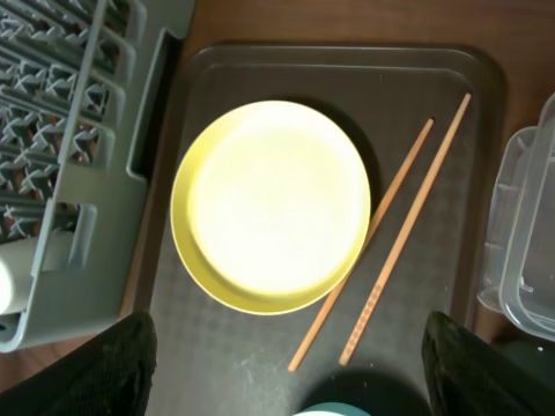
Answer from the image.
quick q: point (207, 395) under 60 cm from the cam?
yes

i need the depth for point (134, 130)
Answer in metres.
0.365 m

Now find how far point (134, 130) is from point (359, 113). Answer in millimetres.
213 mm

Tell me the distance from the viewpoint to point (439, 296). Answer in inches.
11.3 in

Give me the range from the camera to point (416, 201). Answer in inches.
11.8 in

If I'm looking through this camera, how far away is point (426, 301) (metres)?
0.290 m

